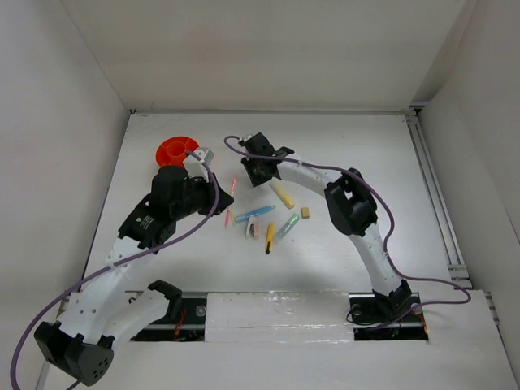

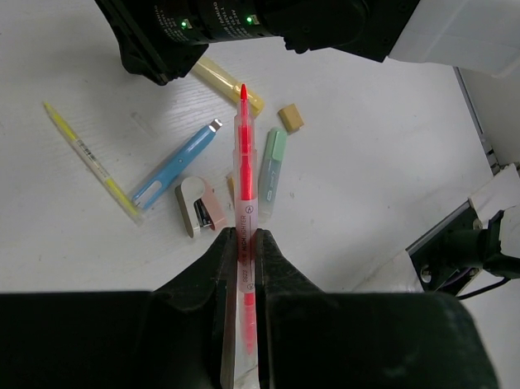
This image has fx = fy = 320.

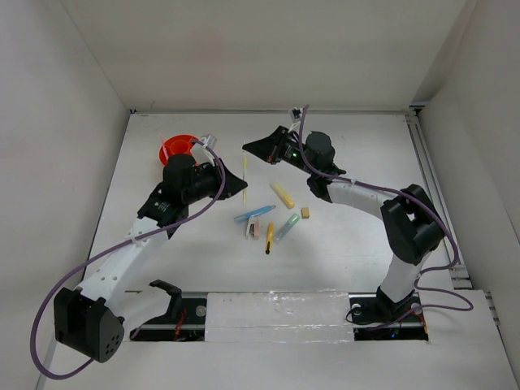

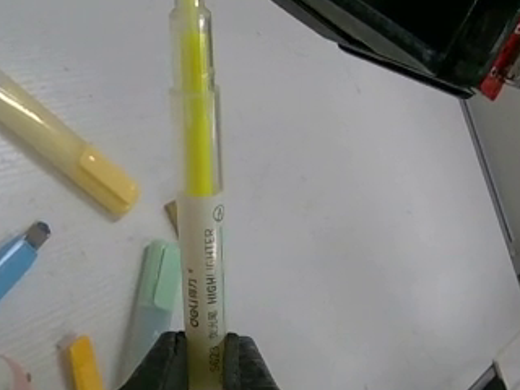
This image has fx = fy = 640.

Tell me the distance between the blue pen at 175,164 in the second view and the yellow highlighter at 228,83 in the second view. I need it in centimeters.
12.3 cm
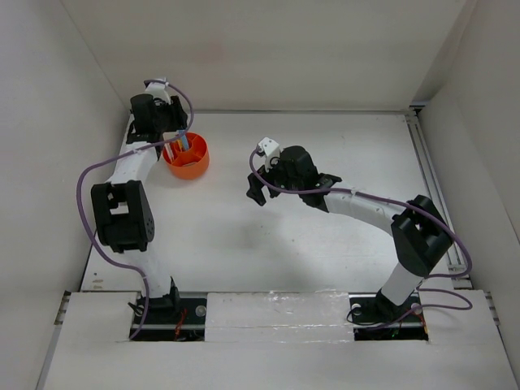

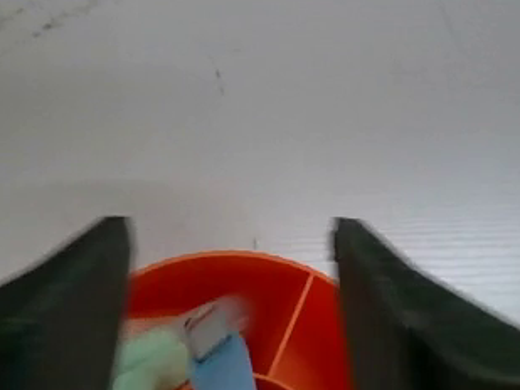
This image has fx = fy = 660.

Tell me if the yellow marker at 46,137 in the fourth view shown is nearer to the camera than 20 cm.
no
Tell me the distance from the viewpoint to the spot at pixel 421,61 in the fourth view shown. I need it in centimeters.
14.7 cm
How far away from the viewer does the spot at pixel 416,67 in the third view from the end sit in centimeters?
15.2 cm
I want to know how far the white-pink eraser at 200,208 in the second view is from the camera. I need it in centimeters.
34.9 cm
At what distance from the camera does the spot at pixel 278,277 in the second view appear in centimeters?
8.8 cm
